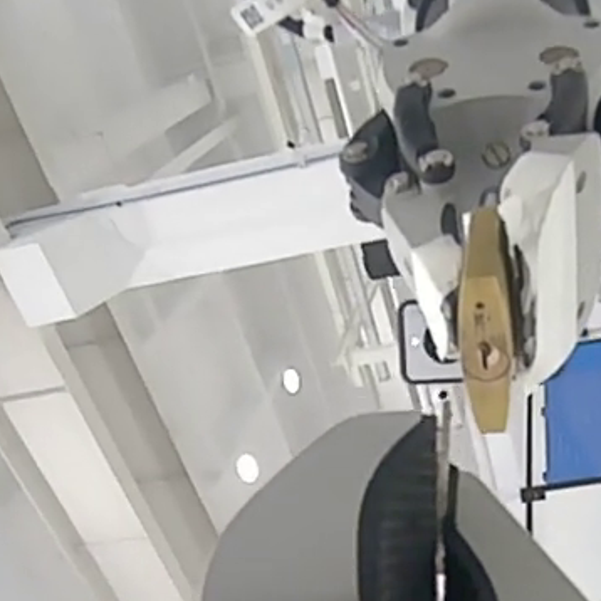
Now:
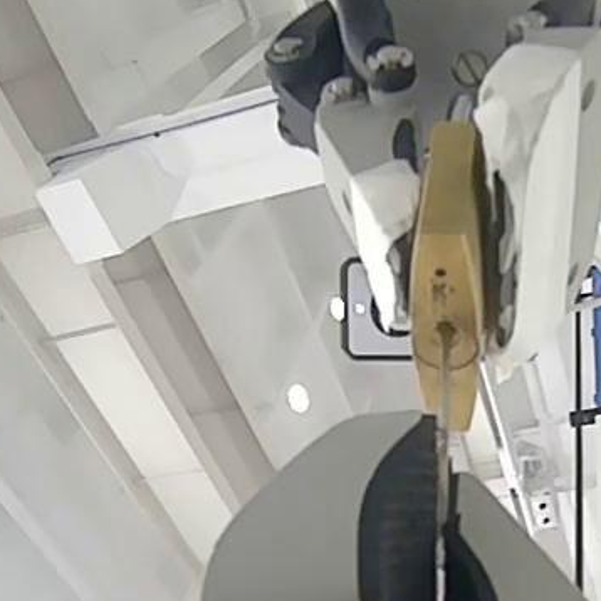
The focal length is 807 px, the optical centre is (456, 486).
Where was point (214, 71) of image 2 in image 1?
[178, 146]
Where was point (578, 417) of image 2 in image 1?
[528, 493]
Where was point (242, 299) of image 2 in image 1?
[195, 368]
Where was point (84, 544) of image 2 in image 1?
out of view
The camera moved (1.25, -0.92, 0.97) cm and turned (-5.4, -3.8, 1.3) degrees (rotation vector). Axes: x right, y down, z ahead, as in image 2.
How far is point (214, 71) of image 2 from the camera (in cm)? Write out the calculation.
In image 1: (178, 146)
Lens distortion: too large to triangulate
Estimated depth ~ 462.2 cm
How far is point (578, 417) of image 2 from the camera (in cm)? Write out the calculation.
In image 1: (528, 493)
Lens distortion: small
Corrected for the turn = (528, 493) rotated by (5.4, 3.8, -1.3) degrees = (582, 414)
Disparity in x = 582 - 578 = 4 px, too small to triangulate
Estimated depth ~ 370.8 cm
